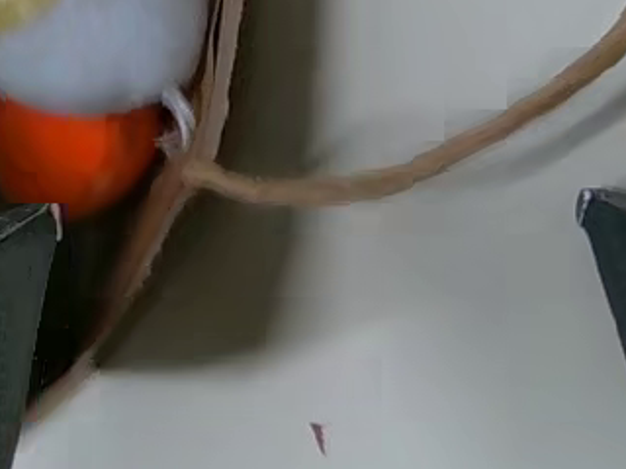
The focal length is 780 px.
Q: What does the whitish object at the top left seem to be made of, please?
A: It seems to be made of a soft, fuzzy material such as plush fabric.
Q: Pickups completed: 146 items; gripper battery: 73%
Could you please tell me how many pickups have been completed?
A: 146 items have been picked up.
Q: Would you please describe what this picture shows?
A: A close-up view between two dark gripper fingers shows a pale surface with a brown cord-like strand curving across it from the rim of a container that holds bright orange and whitish objects.
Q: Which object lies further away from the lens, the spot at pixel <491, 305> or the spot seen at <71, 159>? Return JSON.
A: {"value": "spot seen at <71, 159>"}
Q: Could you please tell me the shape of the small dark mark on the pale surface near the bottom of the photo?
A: It is a small, narrow triangle that tapers to a point.
